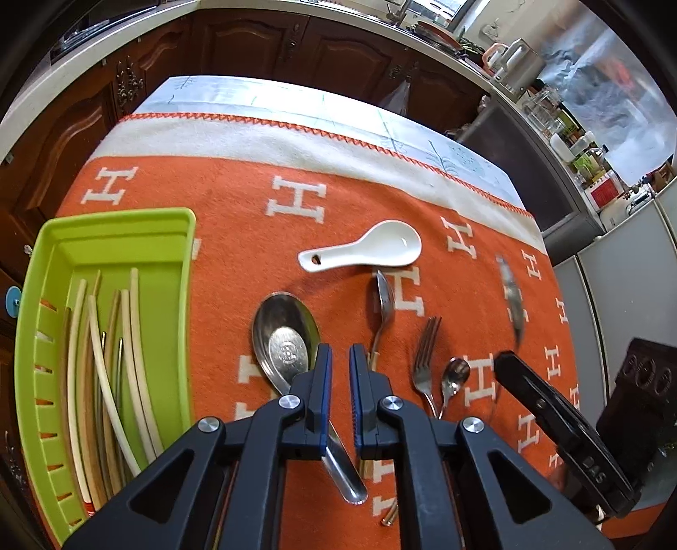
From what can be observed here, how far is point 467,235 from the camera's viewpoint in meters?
0.267

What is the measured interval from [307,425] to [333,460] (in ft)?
0.177

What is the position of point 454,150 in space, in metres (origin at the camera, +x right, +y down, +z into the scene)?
(0.203, -0.236, 0.374)

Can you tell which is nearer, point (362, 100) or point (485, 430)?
point (485, 430)

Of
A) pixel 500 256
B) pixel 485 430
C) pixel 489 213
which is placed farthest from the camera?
pixel 489 213

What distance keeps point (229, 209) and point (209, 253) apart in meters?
0.041

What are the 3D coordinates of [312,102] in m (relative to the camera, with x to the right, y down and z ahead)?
(-0.034, -0.252, 0.288)

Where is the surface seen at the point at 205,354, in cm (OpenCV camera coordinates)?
(-7.8, 4.0, 13.7)

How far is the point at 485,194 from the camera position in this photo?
33.2cm

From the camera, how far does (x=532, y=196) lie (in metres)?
0.614

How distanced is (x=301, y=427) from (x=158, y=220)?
4.97 inches

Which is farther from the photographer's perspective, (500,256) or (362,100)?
(362,100)

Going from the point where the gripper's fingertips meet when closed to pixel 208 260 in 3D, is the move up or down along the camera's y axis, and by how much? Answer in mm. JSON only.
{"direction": "up", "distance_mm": 53}

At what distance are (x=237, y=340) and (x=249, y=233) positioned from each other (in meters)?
0.077

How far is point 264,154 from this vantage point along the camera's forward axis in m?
0.211

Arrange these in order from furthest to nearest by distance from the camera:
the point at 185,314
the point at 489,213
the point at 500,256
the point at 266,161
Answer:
1. the point at 489,213
2. the point at 500,256
3. the point at 266,161
4. the point at 185,314

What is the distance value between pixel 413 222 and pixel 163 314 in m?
0.225

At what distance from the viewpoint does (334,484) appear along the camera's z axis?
13.0 centimetres

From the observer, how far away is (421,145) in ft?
1.088

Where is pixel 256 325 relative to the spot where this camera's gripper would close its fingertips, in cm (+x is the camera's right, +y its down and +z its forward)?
(-4.7, -1.2, 1.7)

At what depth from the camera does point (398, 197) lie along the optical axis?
24.3cm

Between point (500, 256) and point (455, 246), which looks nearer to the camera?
point (455, 246)

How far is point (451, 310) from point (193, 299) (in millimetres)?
204

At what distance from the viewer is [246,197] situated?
18.7 cm

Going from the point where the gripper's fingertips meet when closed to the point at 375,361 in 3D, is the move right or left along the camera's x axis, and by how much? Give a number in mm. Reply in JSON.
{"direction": "right", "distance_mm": 26}

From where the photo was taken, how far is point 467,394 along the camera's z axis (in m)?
0.188

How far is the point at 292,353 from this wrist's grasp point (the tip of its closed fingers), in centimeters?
3.3
